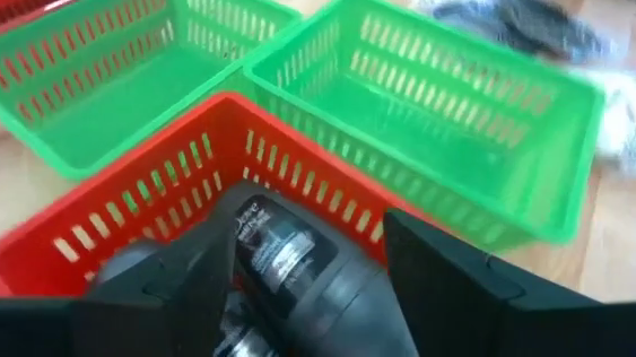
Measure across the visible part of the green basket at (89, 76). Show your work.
Physical span ≈ 15.1 cm
Opposite edges: (3, 123), (275, 3)
Span in pixels = √((275 − 3)² + (123 − 3)²) = 297 px
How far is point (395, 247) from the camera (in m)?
0.095
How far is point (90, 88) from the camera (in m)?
0.237
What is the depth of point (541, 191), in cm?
16.7
